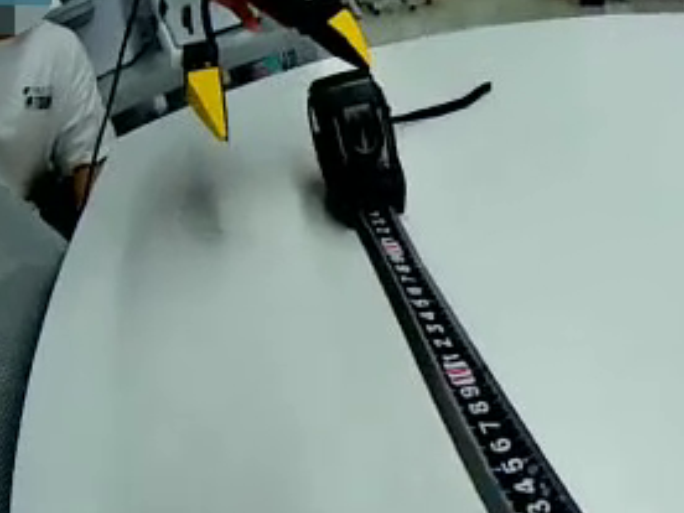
Prompt: What margin of depth does pixel (258, 50) have over pixel (457, 154)? (Unit: metres)
Response: 0.670m

Prompt: Give me the difference in range between pixel (132, 303) and pixel (479, 291), the first being farther. (Unit: metres)
Response: 0.074m

Prompt: Compared with pixel (234, 372), is pixel (266, 194) closer to the camera?
Response: No

Prompt: What's the distance between pixel (618, 318) and pixel (258, 50)? (Unit: metres)
Response: 1.002m

Prompt: Estimate how far from the lens pixel (618, 318) is. (Unit: metres)
Response: 0.224m

